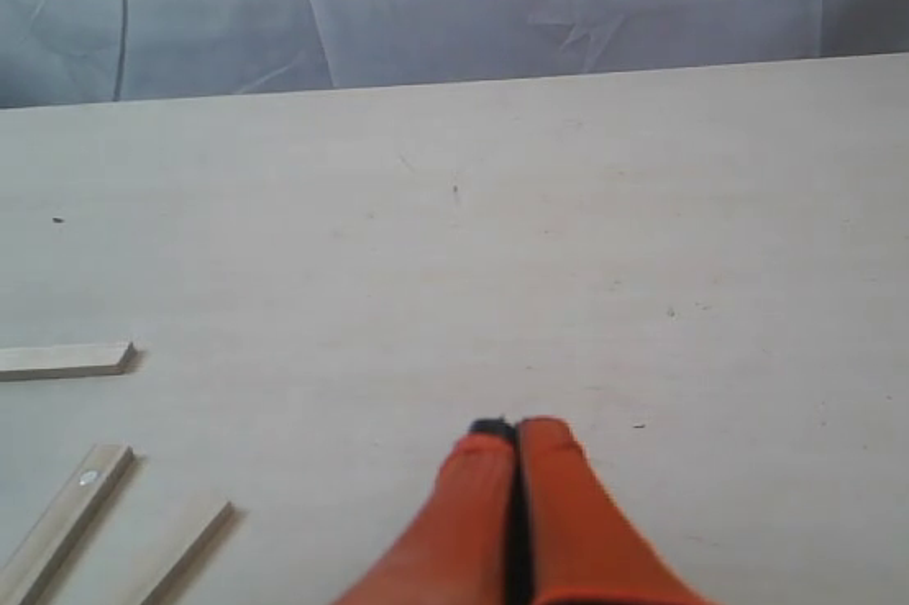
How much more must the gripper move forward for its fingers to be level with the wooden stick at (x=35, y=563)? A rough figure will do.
Approx. 16 cm.

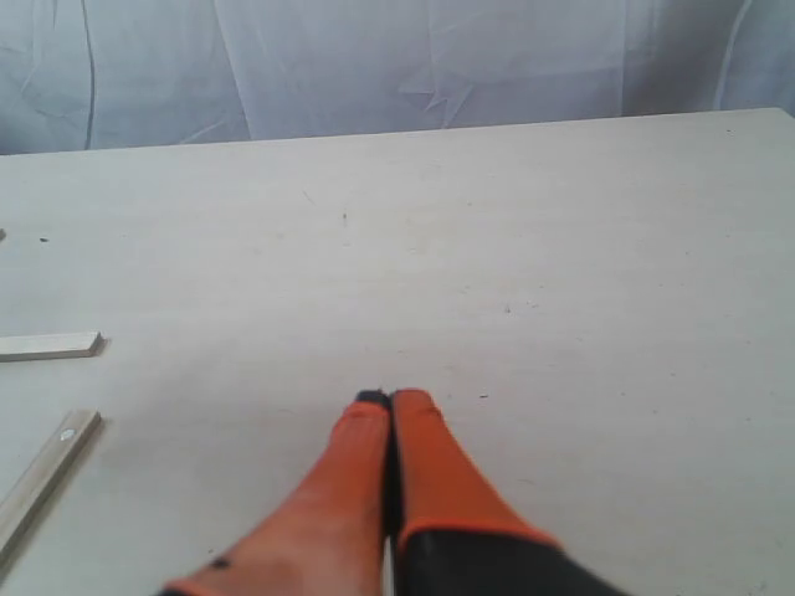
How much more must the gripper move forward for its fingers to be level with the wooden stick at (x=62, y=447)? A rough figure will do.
Approx. 19 cm.

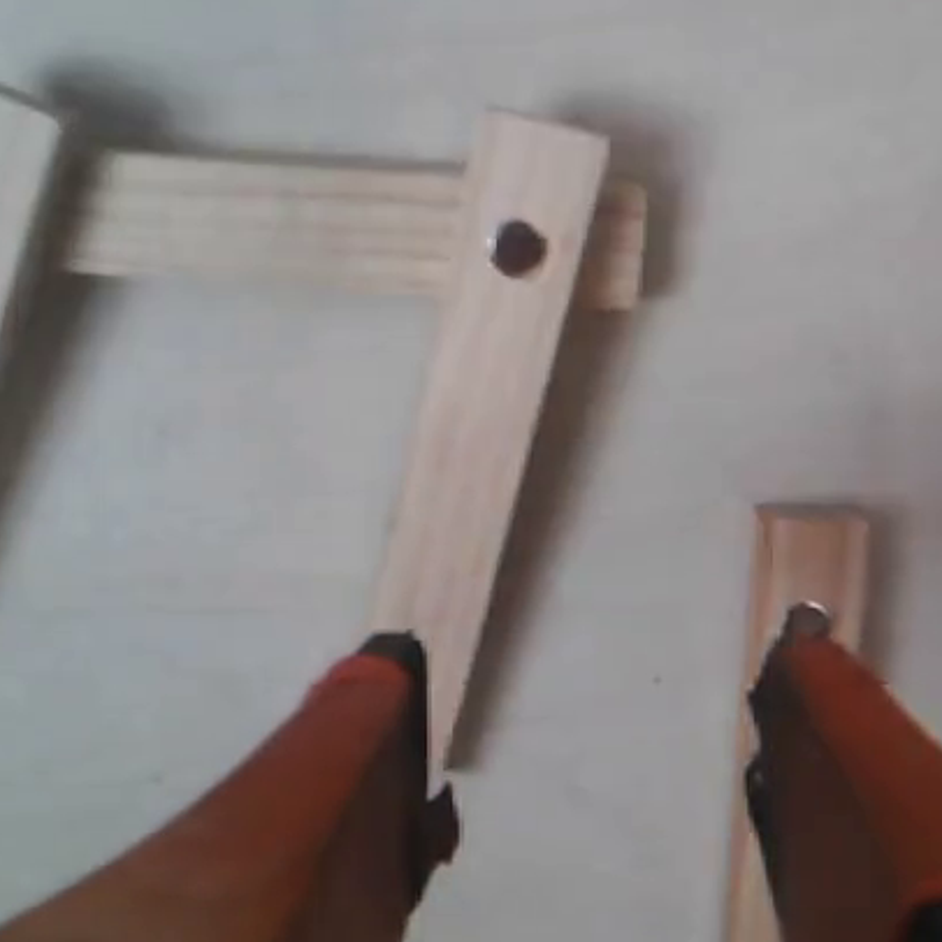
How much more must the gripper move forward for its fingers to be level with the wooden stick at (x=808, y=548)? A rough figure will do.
Approx. 5 cm.

